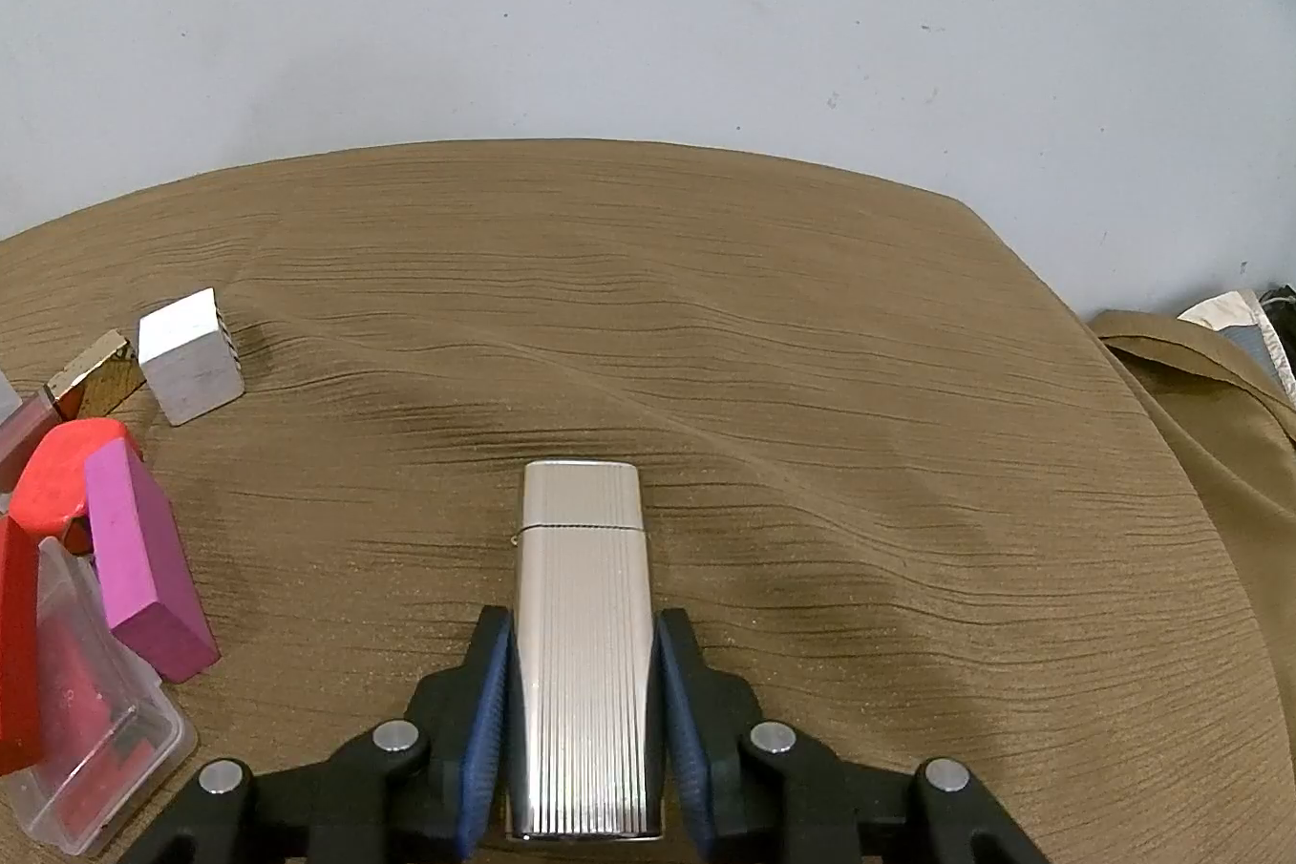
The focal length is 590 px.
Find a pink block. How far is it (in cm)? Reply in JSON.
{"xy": [142, 564], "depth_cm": 10.3}
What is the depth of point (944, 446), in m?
0.172
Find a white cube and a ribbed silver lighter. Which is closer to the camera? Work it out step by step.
White cube: at (192, 359), depth ≈ 16.1 cm
Ribbed silver lighter: at (582, 641), depth ≈ 10.8 cm
Compare the depths: 10.8 < 16.1
Closer: ribbed silver lighter
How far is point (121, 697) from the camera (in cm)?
10.1
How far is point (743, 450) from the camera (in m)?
0.157
